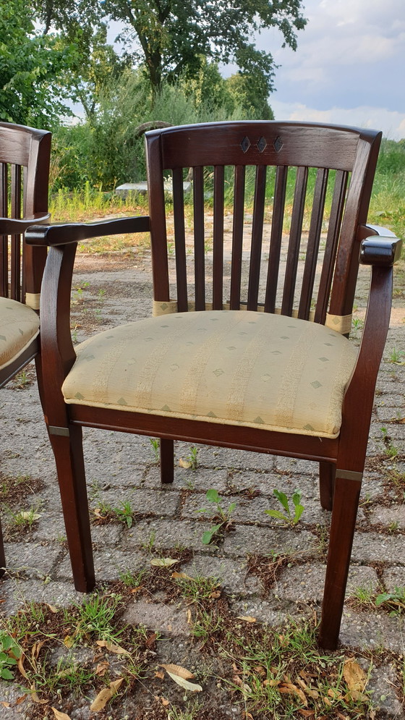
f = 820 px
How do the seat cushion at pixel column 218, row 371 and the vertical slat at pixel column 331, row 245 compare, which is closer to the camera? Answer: the seat cushion
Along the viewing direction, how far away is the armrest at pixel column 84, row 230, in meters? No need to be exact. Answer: 1.52 meters
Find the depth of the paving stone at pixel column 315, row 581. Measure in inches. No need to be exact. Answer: 66 inches
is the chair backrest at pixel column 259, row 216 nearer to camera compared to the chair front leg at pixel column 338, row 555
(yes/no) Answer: no
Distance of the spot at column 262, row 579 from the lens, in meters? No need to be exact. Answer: 1.68 meters
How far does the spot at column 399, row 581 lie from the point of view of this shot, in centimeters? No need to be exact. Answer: 167 centimeters
